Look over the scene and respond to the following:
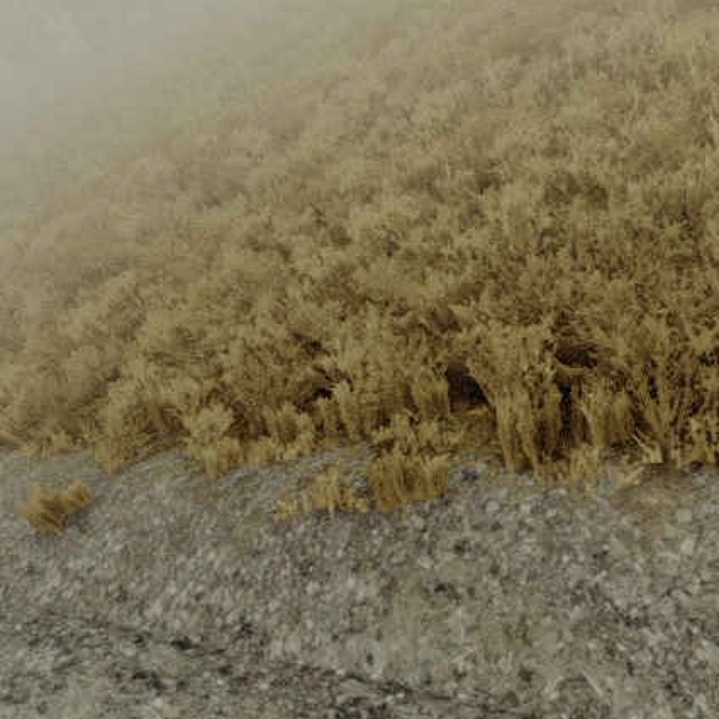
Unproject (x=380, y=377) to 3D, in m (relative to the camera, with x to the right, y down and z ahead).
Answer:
(0.17, 0.11, 4.14)

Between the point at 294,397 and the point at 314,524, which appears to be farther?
the point at 294,397

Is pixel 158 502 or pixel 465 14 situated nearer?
pixel 158 502

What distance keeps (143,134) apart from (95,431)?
9901 millimetres

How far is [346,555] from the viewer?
120 inches

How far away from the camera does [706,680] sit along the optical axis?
2051 mm

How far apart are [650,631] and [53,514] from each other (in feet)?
12.9

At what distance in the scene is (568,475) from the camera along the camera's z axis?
2819 millimetres

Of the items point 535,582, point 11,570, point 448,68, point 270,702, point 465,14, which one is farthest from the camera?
point 465,14

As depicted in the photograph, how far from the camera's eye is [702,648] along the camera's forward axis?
82.9 inches

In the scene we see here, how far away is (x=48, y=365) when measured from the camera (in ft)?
23.0

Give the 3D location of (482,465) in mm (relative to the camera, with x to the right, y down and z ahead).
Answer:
(728, 597, 3219)

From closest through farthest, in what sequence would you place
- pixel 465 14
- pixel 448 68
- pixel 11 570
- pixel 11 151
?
pixel 11 570, pixel 448 68, pixel 465 14, pixel 11 151

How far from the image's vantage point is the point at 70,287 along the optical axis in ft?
25.7

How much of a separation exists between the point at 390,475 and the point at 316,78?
30.8 ft

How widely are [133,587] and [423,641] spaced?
6.38 ft

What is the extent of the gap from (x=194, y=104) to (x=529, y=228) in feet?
35.7

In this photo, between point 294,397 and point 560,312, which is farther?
point 294,397

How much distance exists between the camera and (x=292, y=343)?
4753 millimetres

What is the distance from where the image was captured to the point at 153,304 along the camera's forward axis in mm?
6661

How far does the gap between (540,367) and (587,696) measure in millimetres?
1708

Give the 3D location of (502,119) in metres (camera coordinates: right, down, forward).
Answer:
(1.63, -2.73, 5.77)

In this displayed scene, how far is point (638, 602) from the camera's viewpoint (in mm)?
2287
